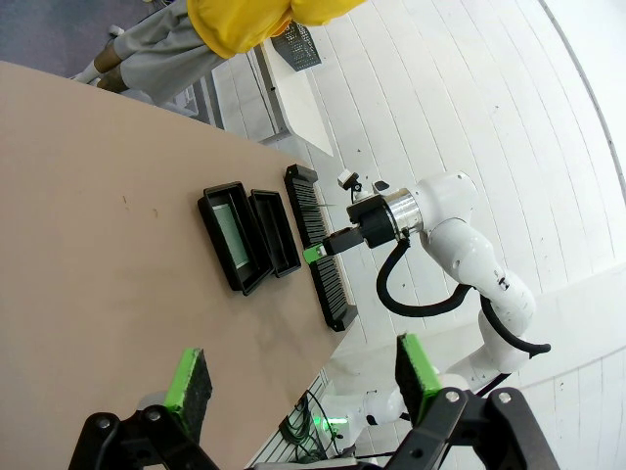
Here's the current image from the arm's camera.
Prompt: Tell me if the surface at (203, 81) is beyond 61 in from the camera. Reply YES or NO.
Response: YES

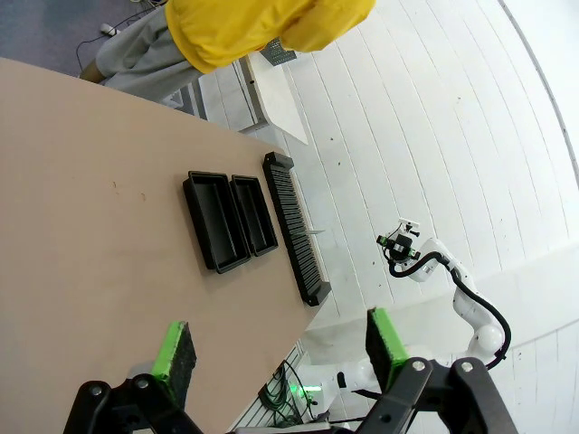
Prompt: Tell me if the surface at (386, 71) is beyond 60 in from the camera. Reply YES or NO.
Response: YES

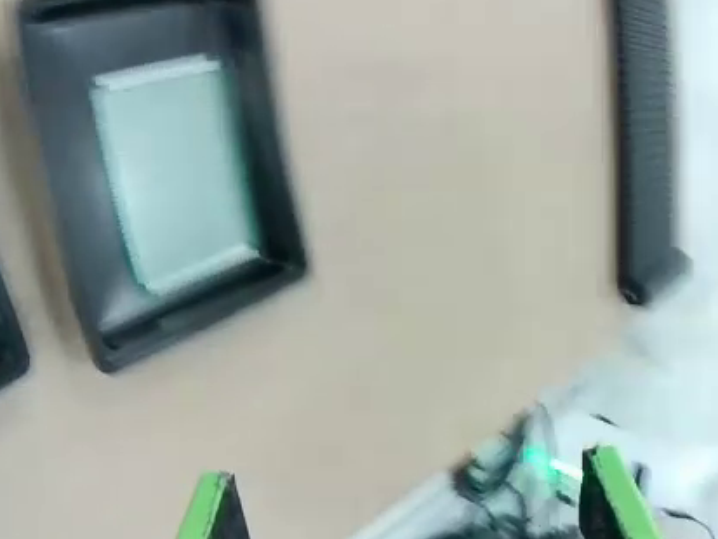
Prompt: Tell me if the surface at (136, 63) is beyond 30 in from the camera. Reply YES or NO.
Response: NO

